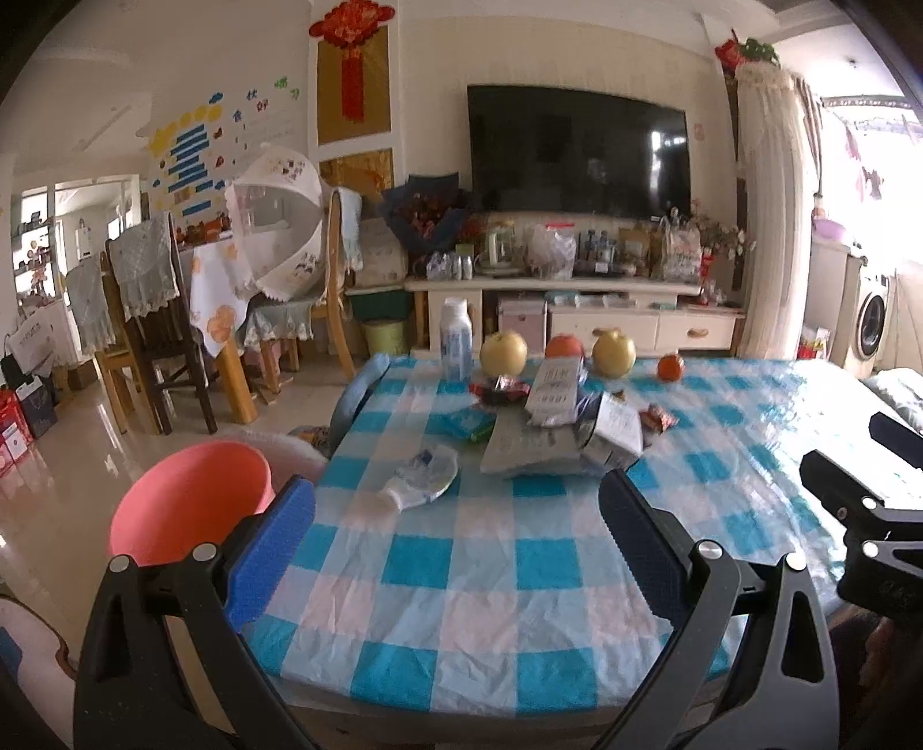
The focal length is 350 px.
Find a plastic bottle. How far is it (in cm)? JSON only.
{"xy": [456, 341], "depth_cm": 56.7}
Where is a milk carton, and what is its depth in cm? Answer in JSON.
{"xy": [555, 388], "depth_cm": 38.1}
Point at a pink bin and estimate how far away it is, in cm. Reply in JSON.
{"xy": [194, 505], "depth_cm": 33.3}
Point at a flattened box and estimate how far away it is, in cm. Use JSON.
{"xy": [615, 433], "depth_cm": 31.2}
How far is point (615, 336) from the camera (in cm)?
56.7
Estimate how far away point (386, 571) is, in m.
0.264
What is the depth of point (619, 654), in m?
0.174
